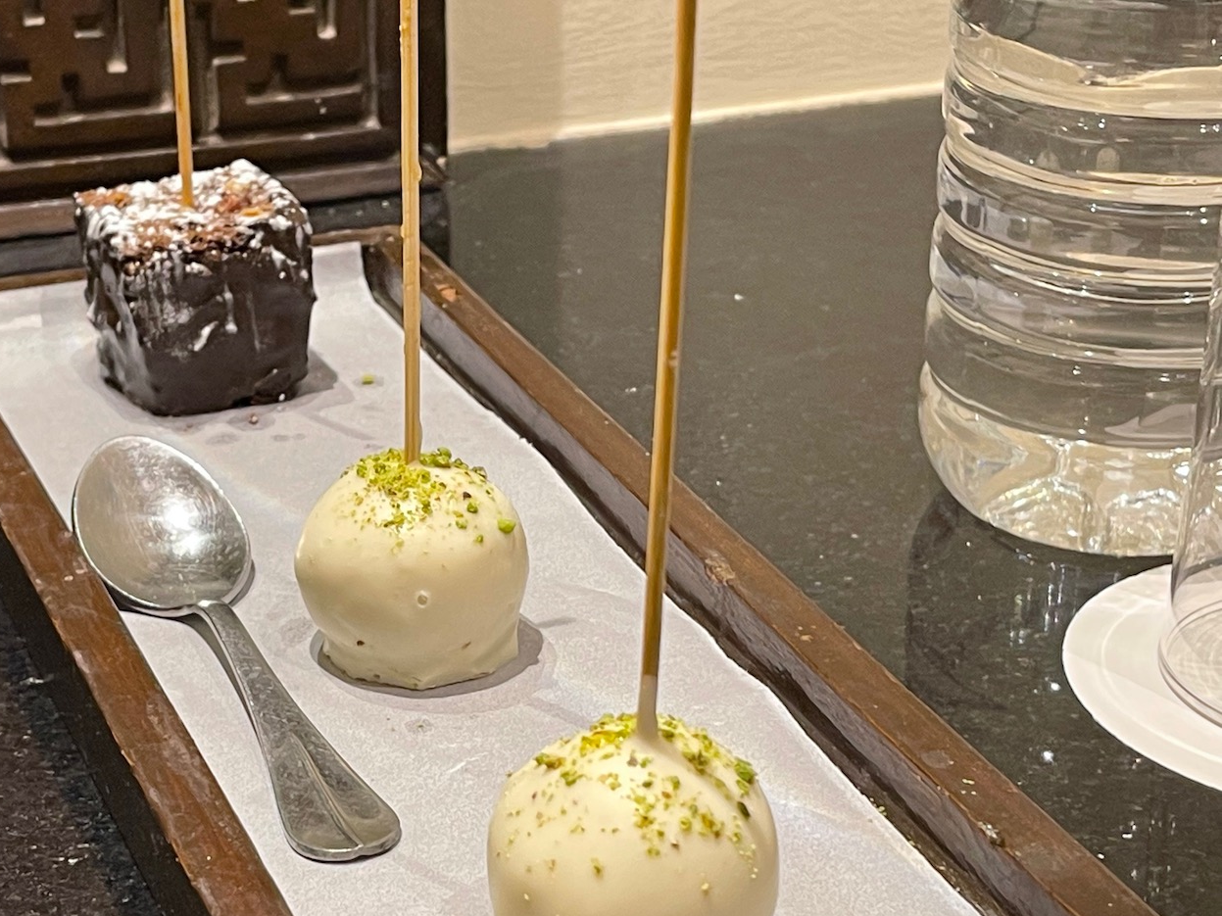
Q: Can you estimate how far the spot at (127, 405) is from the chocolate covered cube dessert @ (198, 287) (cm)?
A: 3.1cm
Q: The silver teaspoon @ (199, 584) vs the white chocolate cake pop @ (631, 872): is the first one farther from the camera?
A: yep
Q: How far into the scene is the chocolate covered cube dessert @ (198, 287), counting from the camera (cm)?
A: 60.5cm
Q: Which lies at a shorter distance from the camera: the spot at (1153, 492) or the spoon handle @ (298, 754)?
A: the spoon handle @ (298, 754)
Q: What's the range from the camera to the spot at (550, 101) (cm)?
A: 80.2cm
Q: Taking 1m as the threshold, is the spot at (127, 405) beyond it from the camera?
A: nope
